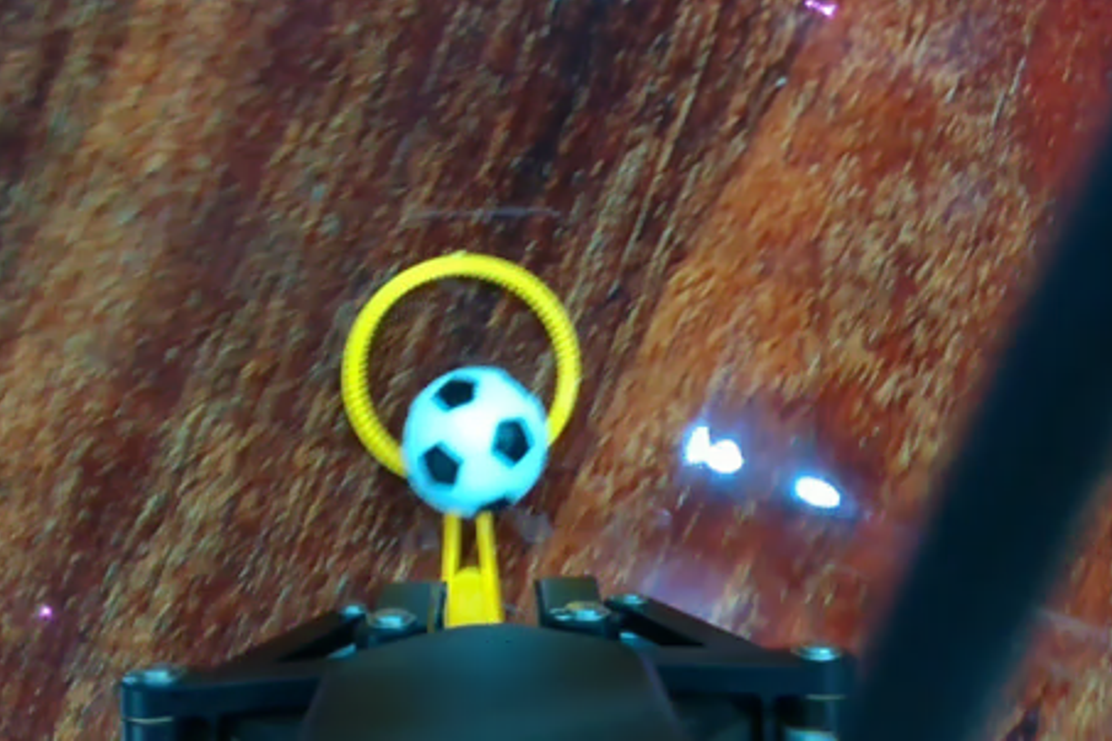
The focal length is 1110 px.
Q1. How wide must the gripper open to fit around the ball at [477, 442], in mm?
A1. about 35 millimeters

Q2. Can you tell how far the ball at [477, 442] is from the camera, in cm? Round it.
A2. about 25 centimeters

